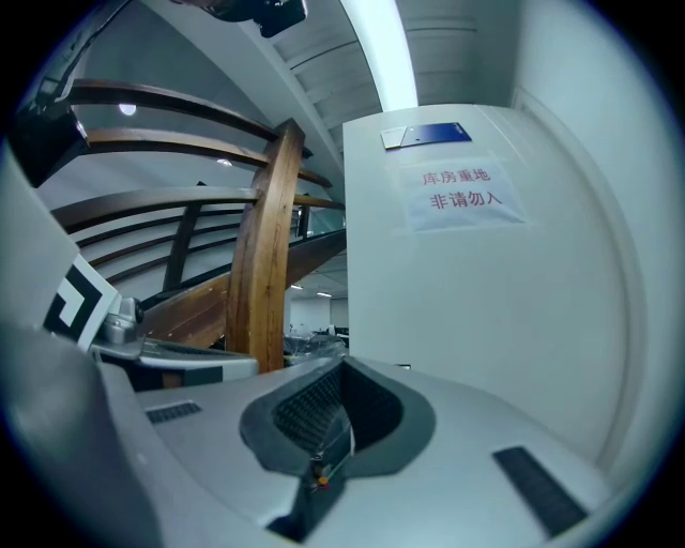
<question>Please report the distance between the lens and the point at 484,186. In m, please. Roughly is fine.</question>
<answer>0.29 meters</answer>
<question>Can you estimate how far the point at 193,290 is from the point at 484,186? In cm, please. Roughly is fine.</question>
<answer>86 centimeters</answer>
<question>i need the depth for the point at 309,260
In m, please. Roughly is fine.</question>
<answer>1.04 meters</answer>
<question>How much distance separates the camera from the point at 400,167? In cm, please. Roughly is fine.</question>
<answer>39 centimeters</answer>
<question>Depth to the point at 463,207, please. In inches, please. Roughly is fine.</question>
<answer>12 inches</answer>
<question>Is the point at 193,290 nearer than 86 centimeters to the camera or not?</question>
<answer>yes</answer>
